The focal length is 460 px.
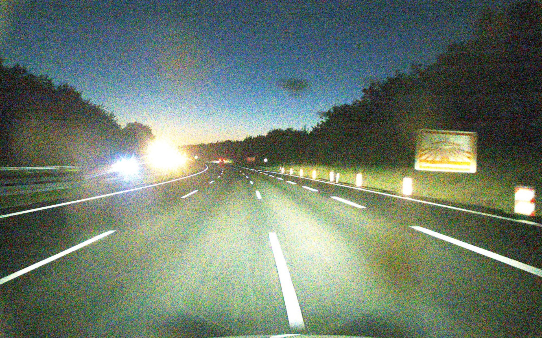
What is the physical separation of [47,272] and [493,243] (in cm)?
839

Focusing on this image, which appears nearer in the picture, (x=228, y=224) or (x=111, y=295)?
(x=111, y=295)

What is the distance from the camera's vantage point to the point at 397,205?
1855 cm

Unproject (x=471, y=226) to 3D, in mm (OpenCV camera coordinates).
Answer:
(5180, 1534, 12064)

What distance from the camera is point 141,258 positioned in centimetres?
758

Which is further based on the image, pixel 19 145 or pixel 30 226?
pixel 19 145

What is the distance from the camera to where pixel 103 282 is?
235 inches

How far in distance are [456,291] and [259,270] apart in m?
2.73

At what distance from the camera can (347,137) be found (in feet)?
199

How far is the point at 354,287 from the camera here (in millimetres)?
5914

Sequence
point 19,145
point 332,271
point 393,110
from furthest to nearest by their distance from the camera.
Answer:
point 19,145 > point 393,110 > point 332,271

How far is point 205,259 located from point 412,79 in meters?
50.4

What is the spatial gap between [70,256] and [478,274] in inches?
255

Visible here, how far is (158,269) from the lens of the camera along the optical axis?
6839mm

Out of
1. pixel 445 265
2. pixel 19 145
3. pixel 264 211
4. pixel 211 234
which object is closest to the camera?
pixel 445 265

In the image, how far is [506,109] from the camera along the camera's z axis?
3090 centimetres

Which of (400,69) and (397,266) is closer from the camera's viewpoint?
(397,266)

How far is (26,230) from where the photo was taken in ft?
34.5

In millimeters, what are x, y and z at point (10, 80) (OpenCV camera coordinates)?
(-39054, -12028, 67127)

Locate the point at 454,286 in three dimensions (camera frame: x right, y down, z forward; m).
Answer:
(2.34, 1.50, 5.95)

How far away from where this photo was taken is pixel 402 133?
143 feet

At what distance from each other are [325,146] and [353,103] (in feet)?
32.7

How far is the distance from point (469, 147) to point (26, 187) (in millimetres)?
22330
